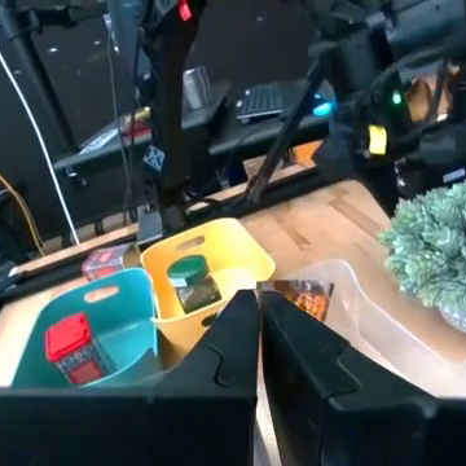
Is it wrong to say that the red lid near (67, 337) sits right of the green-lidded jar from the camera's point of view?
Yes.
In the camera image, the red lid is present on which side of the green-lidded jar: left or right?
Left.
